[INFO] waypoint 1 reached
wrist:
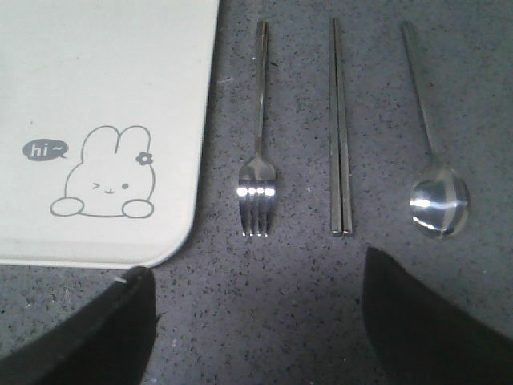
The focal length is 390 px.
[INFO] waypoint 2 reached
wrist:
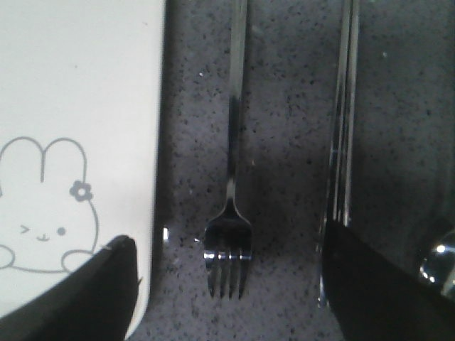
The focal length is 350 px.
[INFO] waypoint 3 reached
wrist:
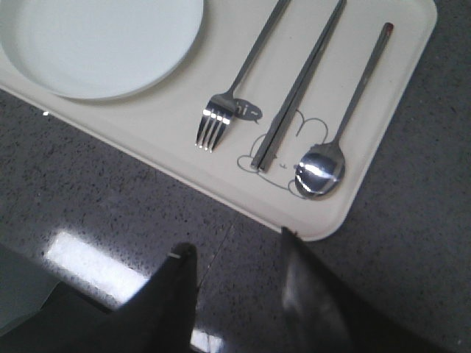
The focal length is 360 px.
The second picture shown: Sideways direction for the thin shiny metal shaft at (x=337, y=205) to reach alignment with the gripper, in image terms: left.
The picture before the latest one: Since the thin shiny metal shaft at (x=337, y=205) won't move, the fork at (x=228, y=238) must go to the right in the image to meet it.
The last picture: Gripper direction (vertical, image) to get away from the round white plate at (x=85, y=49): down.
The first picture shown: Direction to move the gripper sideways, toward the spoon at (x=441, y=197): right.
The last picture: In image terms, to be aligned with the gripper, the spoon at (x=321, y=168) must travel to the left.
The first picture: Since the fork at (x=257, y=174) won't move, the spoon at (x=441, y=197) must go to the left in the image to meet it.
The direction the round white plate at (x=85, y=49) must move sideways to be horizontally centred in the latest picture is right.
